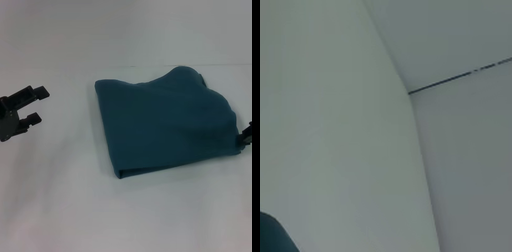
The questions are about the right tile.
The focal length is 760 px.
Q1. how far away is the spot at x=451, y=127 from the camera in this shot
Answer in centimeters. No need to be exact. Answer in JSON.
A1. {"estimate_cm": 117}

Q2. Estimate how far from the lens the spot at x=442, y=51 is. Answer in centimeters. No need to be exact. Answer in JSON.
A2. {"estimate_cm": 116}

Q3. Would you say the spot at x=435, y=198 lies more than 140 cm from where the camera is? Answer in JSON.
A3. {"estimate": false}

